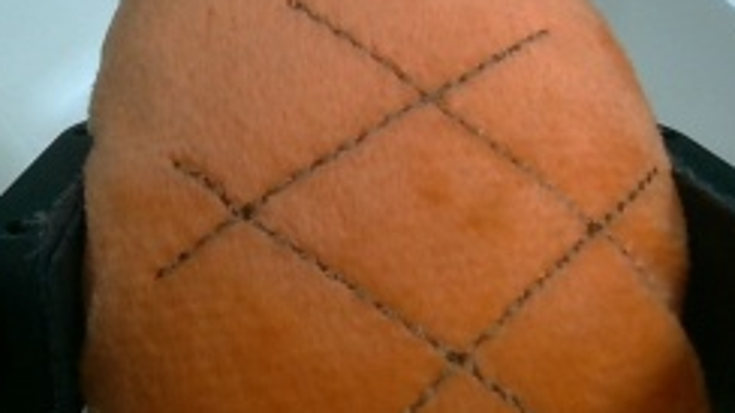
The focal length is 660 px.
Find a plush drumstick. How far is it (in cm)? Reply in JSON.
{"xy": [393, 188], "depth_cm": 6.1}
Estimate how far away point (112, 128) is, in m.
0.070
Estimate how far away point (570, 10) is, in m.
0.070
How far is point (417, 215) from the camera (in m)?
0.060
